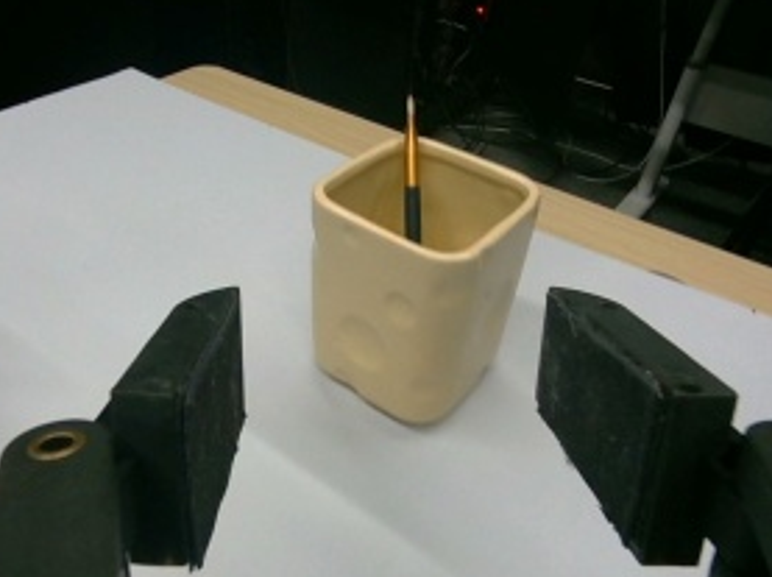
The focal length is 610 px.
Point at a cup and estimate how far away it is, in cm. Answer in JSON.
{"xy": [425, 294], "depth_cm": 23.8}
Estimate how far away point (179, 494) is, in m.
0.07
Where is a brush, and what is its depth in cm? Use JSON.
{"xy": [413, 171], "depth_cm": 29.3}
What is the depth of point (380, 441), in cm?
29.3
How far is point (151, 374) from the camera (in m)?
0.07
